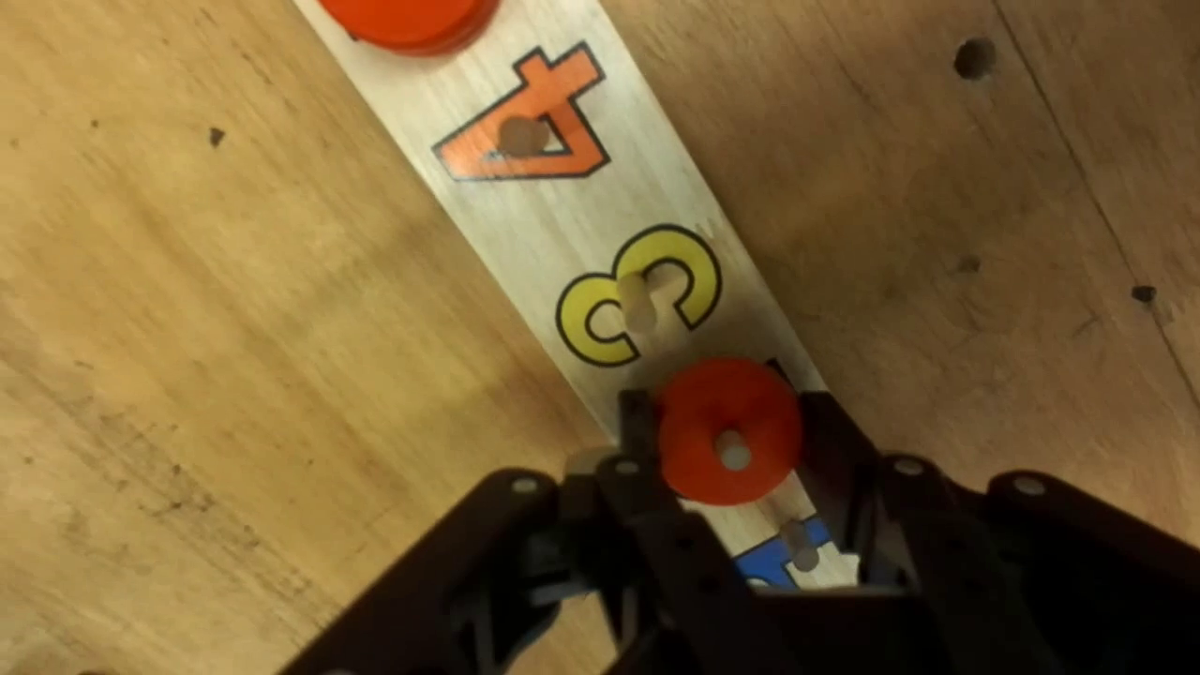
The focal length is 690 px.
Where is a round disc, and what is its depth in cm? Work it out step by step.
Location: (697, 417)
Endpoints: (730, 357), (730, 505)
Size in the image = 505 - 357 = 148 px
True size: about 3.5 cm
Distance = focal length * true size / size in the image = 690 * 3.5 / 148 = 16.3 cm
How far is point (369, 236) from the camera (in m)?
0.171
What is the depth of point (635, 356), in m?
0.179
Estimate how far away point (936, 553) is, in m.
0.094
